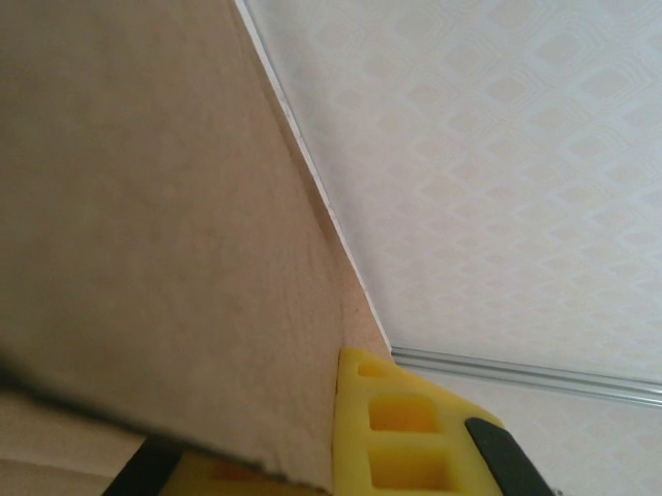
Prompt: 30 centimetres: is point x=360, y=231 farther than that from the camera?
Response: Yes

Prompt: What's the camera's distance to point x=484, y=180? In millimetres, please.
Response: 429 millimetres

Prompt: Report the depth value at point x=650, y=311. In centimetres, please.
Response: 53.2 centimetres

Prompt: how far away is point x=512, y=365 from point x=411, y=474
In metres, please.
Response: 0.834 metres

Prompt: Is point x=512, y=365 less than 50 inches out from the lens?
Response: Yes

